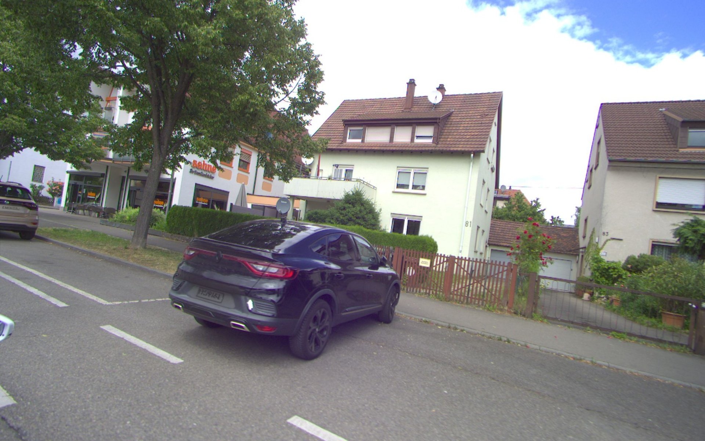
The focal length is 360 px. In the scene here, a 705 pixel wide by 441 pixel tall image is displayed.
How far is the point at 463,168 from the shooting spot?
20.3m

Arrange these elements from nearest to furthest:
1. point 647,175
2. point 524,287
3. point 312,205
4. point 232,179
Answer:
point 524,287 → point 647,175 → point 312,205 → point 232,179

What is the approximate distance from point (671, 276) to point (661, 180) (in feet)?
32.3

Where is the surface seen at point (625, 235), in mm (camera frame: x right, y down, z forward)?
(12995, 234, 17378)

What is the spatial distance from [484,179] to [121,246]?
1896 centimetres

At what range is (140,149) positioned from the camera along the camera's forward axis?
1294cm

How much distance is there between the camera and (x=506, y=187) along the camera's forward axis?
47512 mm

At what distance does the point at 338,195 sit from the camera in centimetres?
2086

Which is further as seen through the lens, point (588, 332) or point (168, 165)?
point (168, 165)

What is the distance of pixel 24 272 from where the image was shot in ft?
21.5

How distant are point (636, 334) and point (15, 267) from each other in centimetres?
1232

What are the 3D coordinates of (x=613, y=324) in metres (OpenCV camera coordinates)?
(6.76, 2.35, 9.45)

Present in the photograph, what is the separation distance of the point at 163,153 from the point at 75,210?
2493 centimetres

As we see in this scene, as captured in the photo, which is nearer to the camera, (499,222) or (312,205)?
(312,205)

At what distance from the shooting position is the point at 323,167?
24.4m

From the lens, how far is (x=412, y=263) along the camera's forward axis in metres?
10.1

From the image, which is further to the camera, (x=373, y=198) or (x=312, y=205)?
(x=312, y=205)

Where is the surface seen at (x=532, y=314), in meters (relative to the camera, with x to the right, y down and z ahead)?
(4.16, 1.89, 8.45)

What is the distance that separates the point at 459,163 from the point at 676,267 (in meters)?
12.1

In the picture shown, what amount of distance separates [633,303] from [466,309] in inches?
271

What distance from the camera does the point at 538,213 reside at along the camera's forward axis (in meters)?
34.4

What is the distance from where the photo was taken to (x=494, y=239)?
91.4 feet

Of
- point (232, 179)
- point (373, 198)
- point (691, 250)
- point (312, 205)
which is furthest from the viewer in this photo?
point (232, 179)
